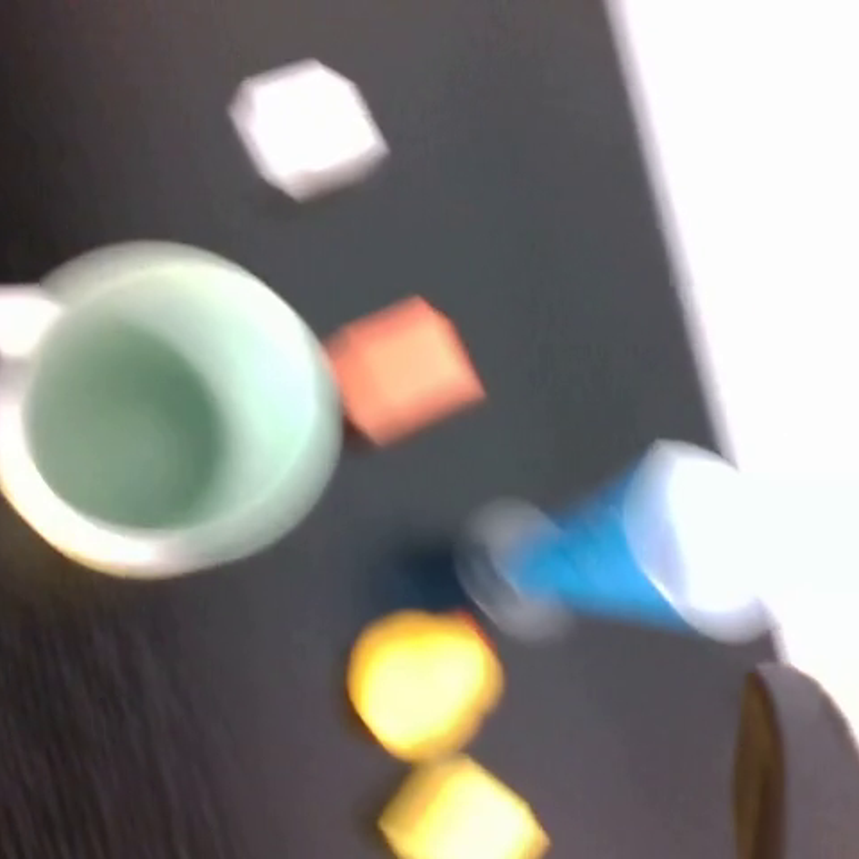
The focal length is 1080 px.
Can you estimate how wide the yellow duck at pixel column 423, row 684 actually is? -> Roughly 6.7 centimeters.
